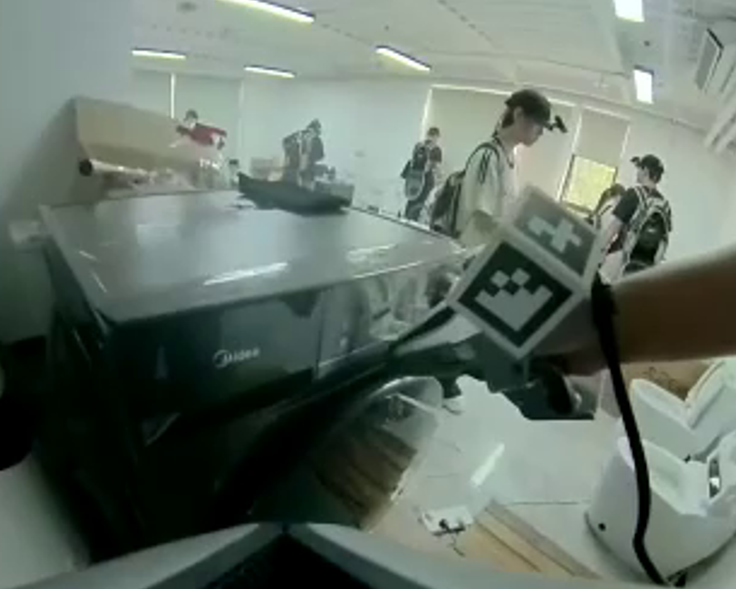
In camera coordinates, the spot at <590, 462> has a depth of 179.9 centimetres.
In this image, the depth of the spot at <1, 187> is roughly 90.1 centimetres.
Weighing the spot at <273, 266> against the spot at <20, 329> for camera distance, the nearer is the spot at <273, 266>.
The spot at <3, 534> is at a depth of 24.6 centimetres.
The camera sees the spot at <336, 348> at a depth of 40.3 centimetres.
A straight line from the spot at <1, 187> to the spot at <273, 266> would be 138.5 centimetres long.
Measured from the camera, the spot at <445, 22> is 370.5 centimetres away.
